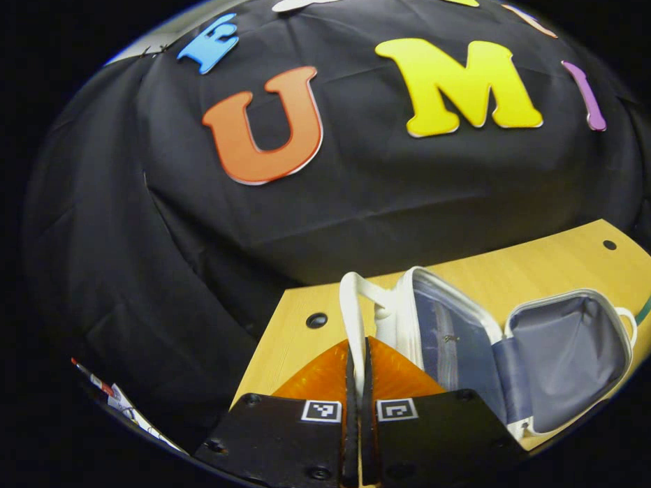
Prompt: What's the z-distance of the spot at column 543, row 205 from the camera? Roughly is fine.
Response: Approximately 13 inches.

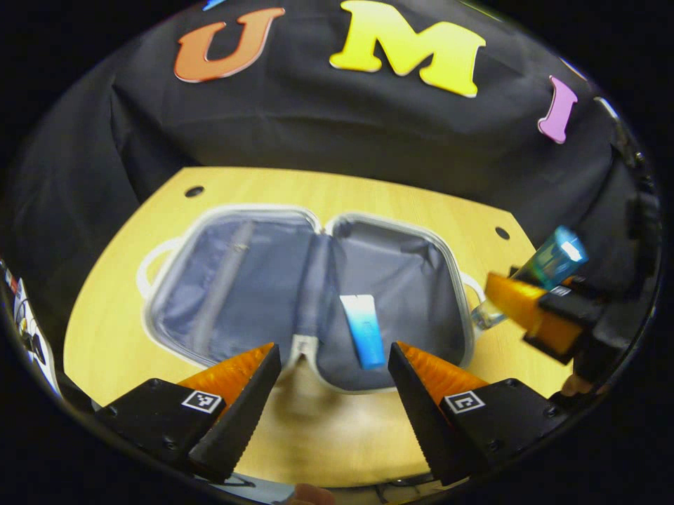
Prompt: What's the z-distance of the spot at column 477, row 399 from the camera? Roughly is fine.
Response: Approximately 2 inches.

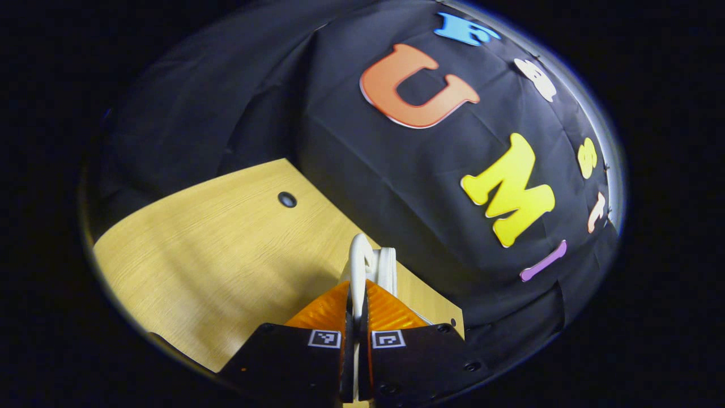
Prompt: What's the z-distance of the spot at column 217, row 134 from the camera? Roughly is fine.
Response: Approximately 14 inches.

